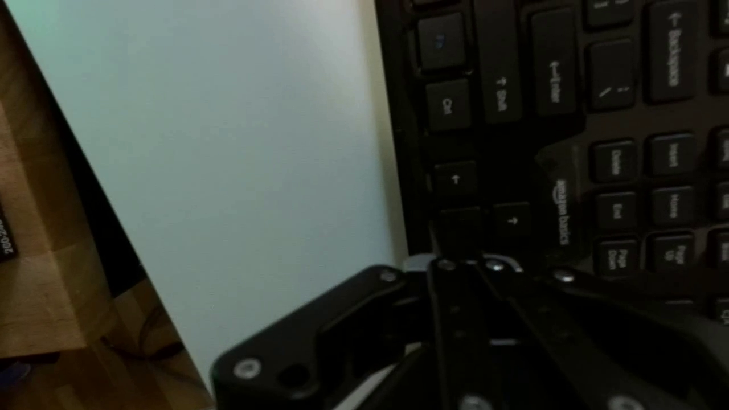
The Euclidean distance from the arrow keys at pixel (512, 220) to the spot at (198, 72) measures 15.2 centimetres.
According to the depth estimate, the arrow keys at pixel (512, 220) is 16.8 centimetres from the camera.
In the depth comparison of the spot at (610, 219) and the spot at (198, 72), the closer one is the spot at (610, 219).
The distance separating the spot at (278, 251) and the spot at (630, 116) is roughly 15.9 centimetres.
